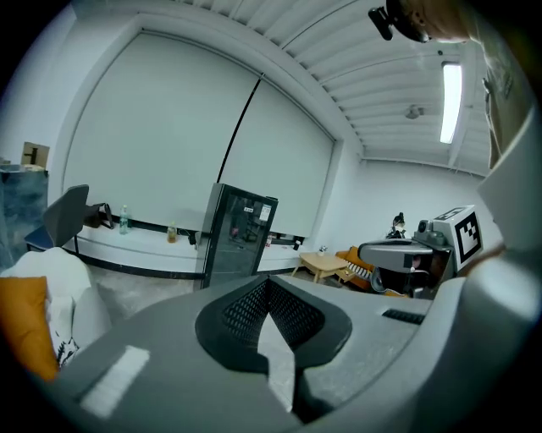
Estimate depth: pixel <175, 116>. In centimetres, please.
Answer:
The range from the camera to pixel <175, 116> is 86.3 cm.
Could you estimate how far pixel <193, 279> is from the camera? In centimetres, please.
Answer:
The camera is separated from pixel <193, 279> by 114.2 cm.
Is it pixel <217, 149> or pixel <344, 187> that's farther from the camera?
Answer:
Comparing pixel <344, 187> and pixel <217, 149>, the more distant object is pixel <344, 187>.
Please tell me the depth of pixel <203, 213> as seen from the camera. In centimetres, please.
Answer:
Pixel <203, 213> appears at a camera distance of 126.4 cm.
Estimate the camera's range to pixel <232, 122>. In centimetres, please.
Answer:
The range from the camera to pixel <232, 122> is 117.2 cm.
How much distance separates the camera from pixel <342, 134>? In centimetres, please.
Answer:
From the viewpoint of this photo, pixel <342, 134> is 191.3 cm away.
